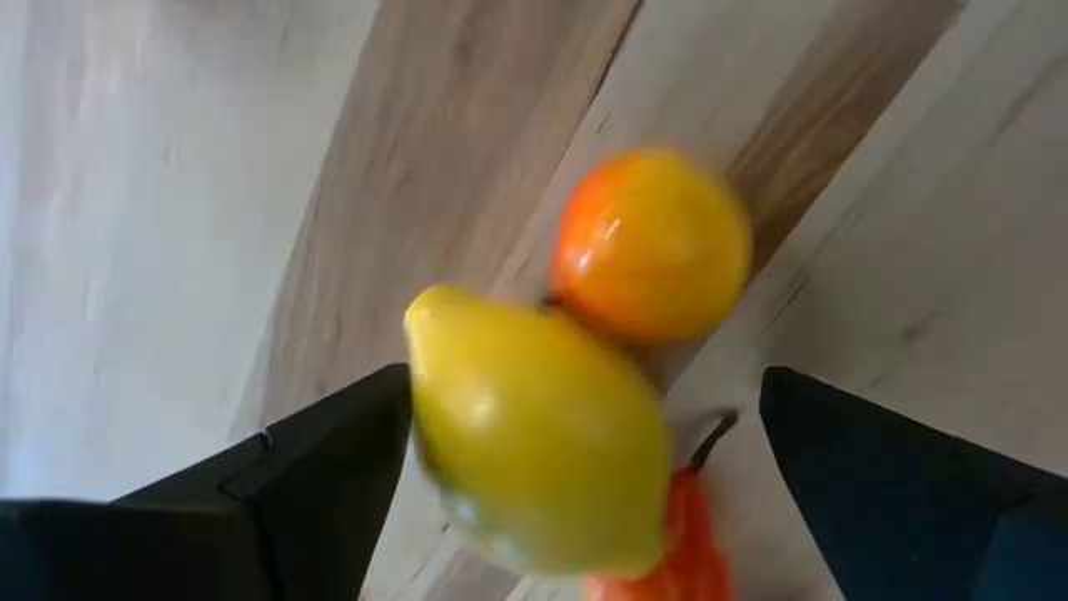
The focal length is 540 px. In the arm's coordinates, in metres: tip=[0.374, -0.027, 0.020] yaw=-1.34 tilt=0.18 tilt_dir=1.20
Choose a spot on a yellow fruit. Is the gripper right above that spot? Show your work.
Yellow fruit: at (534, 436)
Going straight down, the gripper lands at: (587, 399)
Error right in the picture ≈ -0.007 m
Error up in the picture ≈ 0.005 m, after correcting for the viewing angle (in raw pixels, the point is below the landing spot)
Picture right, in the arm's axes = (cos(yaw), sin(yaw)) = (cos(-1.34), sin(-1.34)) = (0.229, -0.973)
Picture up, in the arm's axes = (-sin(yaw), cos(yaw)) = (0.973, 0.229)
Move = error right × picture right + error up × picture up = -0.007 × (0.229, -0.973) + 0.005 × (0.973, 0.229) = (0.003, 0.008) m
Goal = tip + move = (0.374, -0.027) + (0.003, 0.008) = (0.377, -0.019) m
Length of the move = √(0.003² + 0.008²) = 0.009 m
Lined up (within 0.02 m)? 0.009 < 0.02, so yes
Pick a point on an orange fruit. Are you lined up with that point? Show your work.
Orange fruit: at (649, 246)
Going straight down, the gripper lands at: (587, 399)
Error right in the picture ≈ 0.010 m
Error up in the picture ≈ 0.034 m
Picture right, in the arm's axes = (cos(yaw), sin(yaw)) = (cos(-1.34), sin(-1.34)) = (0.229, -0.973)
Picture up, in the arm's axes = (-sin(yaw), cos(yaw)) = (0.973, 0.229)
Move = error right × picture right + error up × picture up = 0.010 × (0.229, -0.973) + 0.034 × (0.973, 0.229) = (0.035, -0.002) m
Goal = tip + move = (0.374, -0.027) + (0.035, -0.002) = (0.409, -0.029) m
Length of the move = √(0.035² + (-0.002)²) = 0.035 m
Lined up (within 0.02 m)? 0.035 ≥ 0.02, so no
